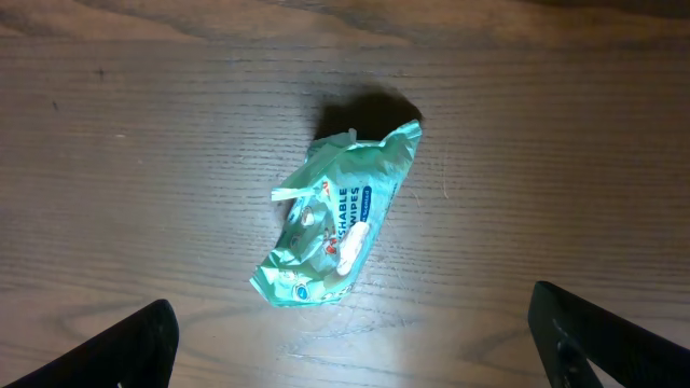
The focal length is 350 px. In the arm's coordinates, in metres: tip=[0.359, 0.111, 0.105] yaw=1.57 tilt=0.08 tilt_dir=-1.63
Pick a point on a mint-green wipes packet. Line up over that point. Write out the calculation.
Mint-green wipes packet: pixel (335, 220)
Spot straight below the gripper: (355, 205)
Error right in the image ≈ -0.009 m
Error up in the image ≈ -0.007 m
Image right, in the arm's axes = (cos(yaw), sin(yaw)) = (cos(1.57), sin(1.57)) = (0.001, 1.000)
Image up, in the arm's axes = (-sin(yaw), cos(yaw)) = (-1.000, 0.001)
Move = error right × image right + error up × image up = -0.009 × (0.001, 1.000) + (-0.007) × (-1.000, 0.001) = (0.007, -0.009) m
New position = tip + move = (0.359, 0.111) + (0.007, -0.009) = (0.366, 0.102) m
Length of the move = √(0.007² + (-0.009)²) = 0.011 m
Lined up before moving (within 0.02 m)? 0.011 < 0.02, so yes
